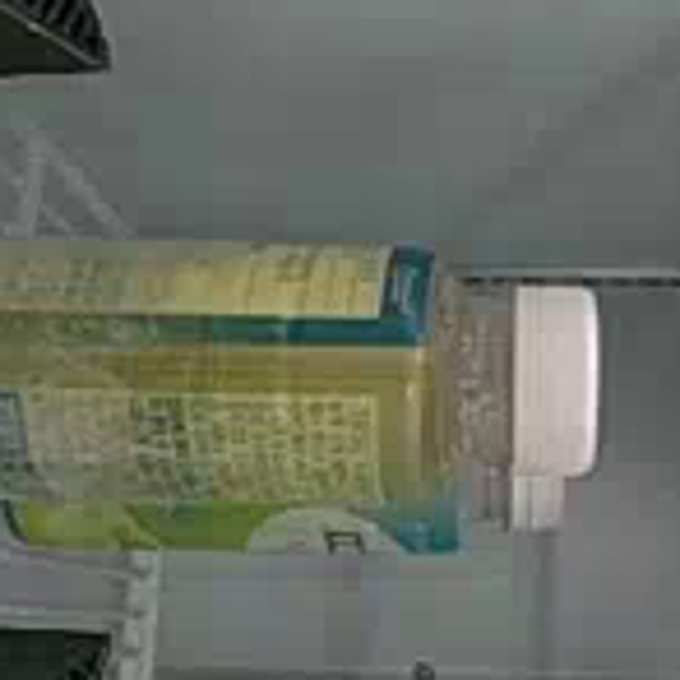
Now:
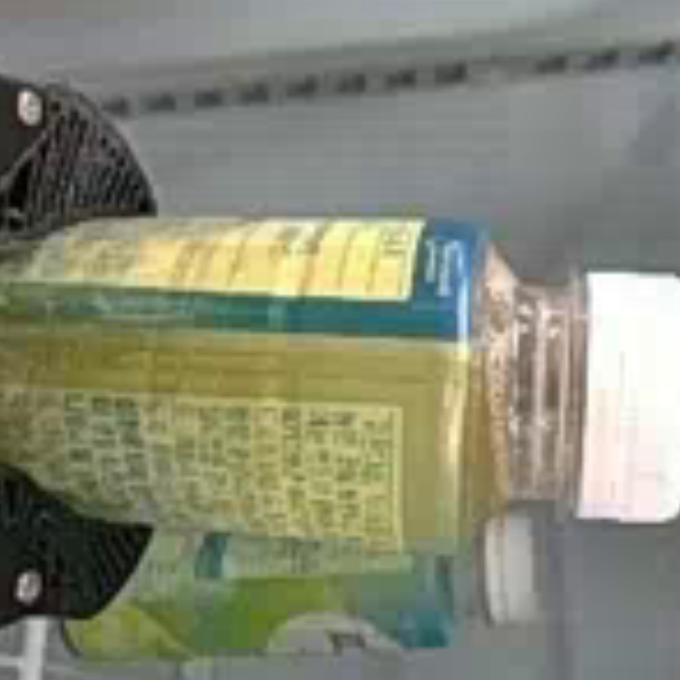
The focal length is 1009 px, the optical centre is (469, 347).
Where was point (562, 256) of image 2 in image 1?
[617, 115]
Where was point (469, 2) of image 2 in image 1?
out of view
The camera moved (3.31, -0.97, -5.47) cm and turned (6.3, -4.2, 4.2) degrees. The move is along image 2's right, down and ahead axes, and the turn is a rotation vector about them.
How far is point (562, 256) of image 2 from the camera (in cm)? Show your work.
In image 1: (617, 115)
Lens distortion: small
Corrected for the turn = (617, 115) rotated by (-6.3, 4.2, -4.2) degrees = (676, 214)
Disparity in x = 676 − 562 = 114 px
Pixels from centre = 676 − 469 = 207 px
Depth = (focal length × move right − pixels from centre × move ahead) / disparity = (1009 × 3.31 − 207 × (-5.47)) / 114 = (3339.79 − (-1132.29)) / 114 = 4472.08 / 114 = 39.2 cm
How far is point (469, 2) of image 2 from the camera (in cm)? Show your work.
In image 1: out of view, so can't triangulate
Depth by eye ≈ 25.8 cm
